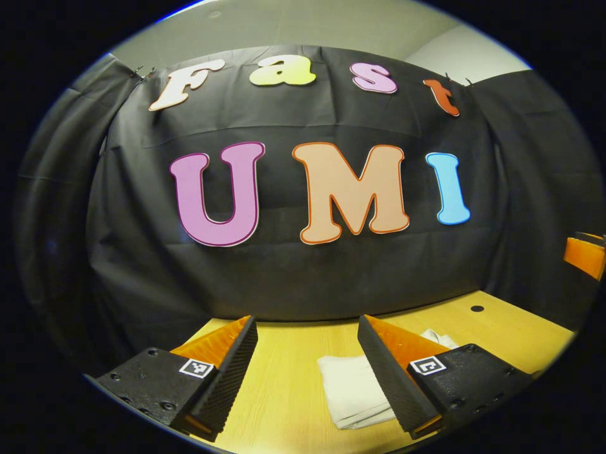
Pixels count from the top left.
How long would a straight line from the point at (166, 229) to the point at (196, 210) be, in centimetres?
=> 13.1 cm
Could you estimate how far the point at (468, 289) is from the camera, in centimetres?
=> Estimated at 62.0 cm.
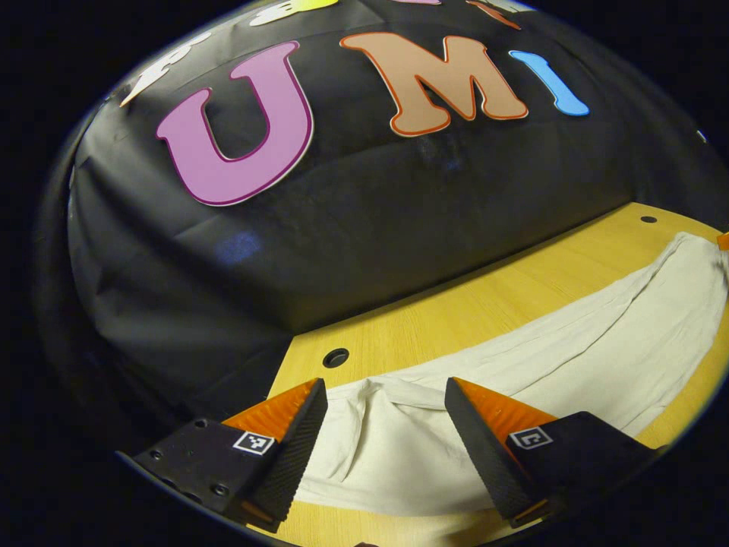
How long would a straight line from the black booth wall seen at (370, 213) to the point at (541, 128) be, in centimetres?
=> 43.3 cm
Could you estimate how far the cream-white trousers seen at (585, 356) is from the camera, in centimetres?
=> Estimated at 16.5 cm.
